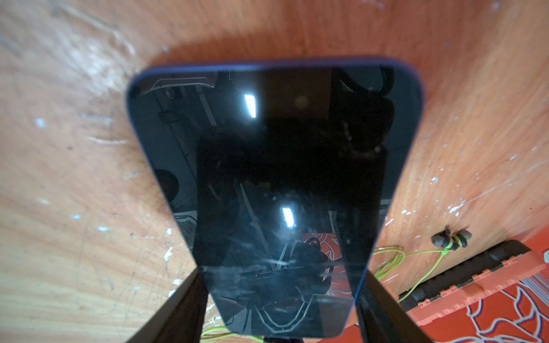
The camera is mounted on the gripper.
Q1. Is it the case that point (290,325) is closer to the camera than point (477,235)?
A1. Yep.

Q2. closer to camera: point (425,215) or point (356,306)?
A2. point (356,306)

Q3. From the camera, how far is point (489,194)? (Unit: mm) Number only.
A3. 182

Q4. Straight-line distance, point (489,194) to point (177,45)? (Unit: mm) Number only.
A4. 267

Q5. How far away does point (463,219) sit from the point where this was shot? (Unit: mm) Number only.
A5. 206

Q6. Report the depth value at point (177,45). (Unit: mm) Number only.
A6. 46

Q7. How long would a straight line from point (463,219) to point (290,325) be? (Unit: mm) Number only.
A7. 216

